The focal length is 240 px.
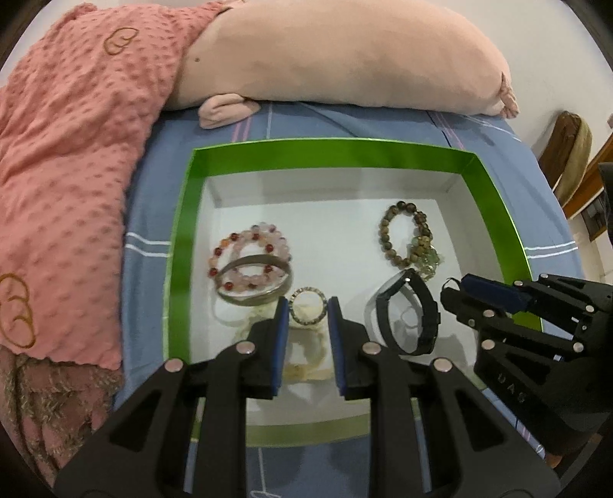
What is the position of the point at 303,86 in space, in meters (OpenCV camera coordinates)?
(-0.005, -0.213, 0.267)

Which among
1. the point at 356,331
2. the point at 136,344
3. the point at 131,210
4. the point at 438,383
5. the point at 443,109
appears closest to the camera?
the point at 438,383

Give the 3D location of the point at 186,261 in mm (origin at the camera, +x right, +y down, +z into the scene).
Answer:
(-83, 12, 147)

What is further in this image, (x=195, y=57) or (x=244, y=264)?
(x=195, y=57)

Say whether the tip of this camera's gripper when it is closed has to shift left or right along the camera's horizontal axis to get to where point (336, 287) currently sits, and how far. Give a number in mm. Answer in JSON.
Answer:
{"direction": "right", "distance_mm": 26}

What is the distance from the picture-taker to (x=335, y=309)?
0.363 ft

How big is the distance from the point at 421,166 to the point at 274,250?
0.542 feet

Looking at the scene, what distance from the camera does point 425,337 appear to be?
0.172 meters

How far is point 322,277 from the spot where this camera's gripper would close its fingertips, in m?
0.072

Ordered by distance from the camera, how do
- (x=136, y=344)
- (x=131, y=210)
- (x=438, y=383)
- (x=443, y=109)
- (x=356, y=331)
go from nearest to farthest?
(x=438, y=383)
(x=356, y=331)
(x=136, y=344)
(x=131, y=210)
(x=443, y=109)

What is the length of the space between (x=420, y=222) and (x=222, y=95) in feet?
0.969

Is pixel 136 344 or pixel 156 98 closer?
pixel 136 344

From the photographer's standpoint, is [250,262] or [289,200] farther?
[289,200]

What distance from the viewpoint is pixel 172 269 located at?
0.406 ft

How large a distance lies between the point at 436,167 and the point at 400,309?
0.482ft

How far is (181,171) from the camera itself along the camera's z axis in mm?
248

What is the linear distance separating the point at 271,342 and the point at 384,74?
0.333m

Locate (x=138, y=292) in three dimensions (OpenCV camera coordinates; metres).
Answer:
(-0.162, 0.046, 0.182)

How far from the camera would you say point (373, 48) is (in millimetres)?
221

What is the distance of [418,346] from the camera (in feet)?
0.563

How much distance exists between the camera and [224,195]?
0.720ft

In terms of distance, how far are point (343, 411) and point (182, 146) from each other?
35.0 cm

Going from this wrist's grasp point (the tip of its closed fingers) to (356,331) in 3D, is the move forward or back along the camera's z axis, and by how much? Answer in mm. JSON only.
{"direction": "back", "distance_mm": 37}

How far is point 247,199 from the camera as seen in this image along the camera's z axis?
227mm

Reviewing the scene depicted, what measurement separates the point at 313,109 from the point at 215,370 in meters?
0.334

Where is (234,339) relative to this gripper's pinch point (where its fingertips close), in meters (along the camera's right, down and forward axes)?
(-0.058, 0.042, 0.042)

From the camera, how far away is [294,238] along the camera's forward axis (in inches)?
8.47
